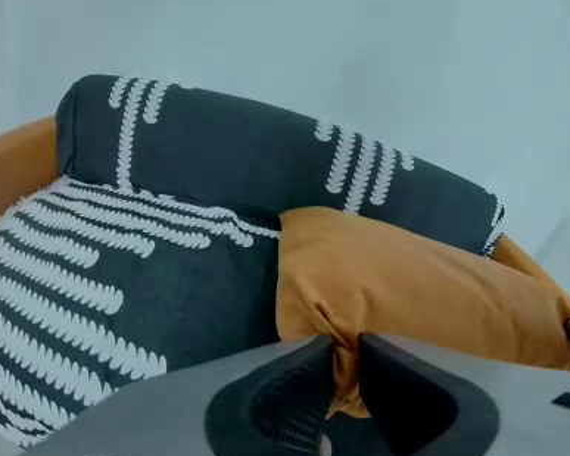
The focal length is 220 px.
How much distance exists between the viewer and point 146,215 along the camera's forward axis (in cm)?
52.8

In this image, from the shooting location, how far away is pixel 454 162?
591 millimetres

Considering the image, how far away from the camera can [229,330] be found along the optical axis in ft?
1.10

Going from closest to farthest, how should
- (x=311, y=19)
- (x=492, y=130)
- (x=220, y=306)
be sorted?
(x=220, y=306) < (x=311, y=19) < (x=492, y=130)

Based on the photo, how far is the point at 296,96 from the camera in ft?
1.83

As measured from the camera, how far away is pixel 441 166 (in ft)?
1.99

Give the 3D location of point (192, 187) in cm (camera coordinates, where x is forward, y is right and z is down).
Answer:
(61.7, -25.7, -10.9)

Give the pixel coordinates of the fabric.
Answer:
[348, 368]

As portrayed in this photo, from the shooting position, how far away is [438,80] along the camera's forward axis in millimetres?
467

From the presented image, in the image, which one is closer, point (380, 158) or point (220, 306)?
point (220, 306)

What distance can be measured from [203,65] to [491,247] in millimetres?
1153

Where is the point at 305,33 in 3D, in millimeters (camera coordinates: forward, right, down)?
(464, 24, -496)

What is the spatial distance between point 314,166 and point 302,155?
4.4 cm

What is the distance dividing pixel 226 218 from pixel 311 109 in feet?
1.20

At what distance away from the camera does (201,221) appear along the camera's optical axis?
0.55 metres

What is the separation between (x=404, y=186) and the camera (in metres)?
0.58

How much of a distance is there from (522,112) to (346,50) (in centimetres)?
66.2

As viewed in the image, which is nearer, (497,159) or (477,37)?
(477,37)

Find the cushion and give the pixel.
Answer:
[432, 287]
